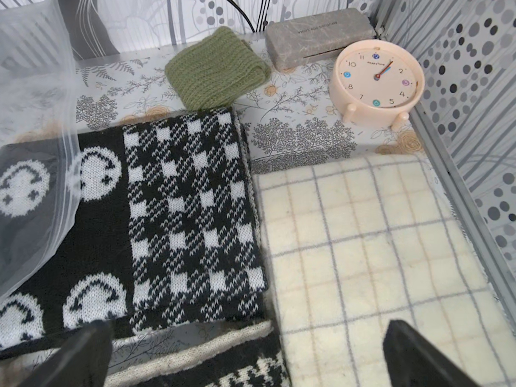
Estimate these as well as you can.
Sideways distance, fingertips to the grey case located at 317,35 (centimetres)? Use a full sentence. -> Seen from the wrist camera, the grey case located at 317,35 is offset from the fingertips by 10.4 centimetres right.
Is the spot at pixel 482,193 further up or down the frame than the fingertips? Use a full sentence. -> In the frame, the spot at pixel 482,193 appears further up.
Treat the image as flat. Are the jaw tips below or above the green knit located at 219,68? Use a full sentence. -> In the image, the jaw tips are below the green knit located at 219,68.
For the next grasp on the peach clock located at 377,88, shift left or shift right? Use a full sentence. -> In this image, the peach clock located at 377,88 sits on the gripper's right.
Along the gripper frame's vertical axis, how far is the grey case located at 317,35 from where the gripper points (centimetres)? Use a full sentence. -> The gripper's vertical error to the grey case located at 317,35, expressed in its own frame, is 7.0 centimetres up.
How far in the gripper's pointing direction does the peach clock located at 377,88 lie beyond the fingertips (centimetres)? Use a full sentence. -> The axial distance from the jaws to the peach clock located at 377,88 is 34.7 centimetres.
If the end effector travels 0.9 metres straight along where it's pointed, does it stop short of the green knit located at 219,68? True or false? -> false
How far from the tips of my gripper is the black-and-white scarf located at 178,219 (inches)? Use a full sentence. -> The separation between the fingertips and the black-and-white scarf located at 178,219 measures 9.2 inches.
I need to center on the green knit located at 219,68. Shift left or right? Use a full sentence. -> In the photo, the green knit located at 219,68 is found to the left of the gripper.
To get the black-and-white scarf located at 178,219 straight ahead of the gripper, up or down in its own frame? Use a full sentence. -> In gripper coordinates, pointing straight at the black-and-white scarf located at 178,219 requires the gripper to move down.
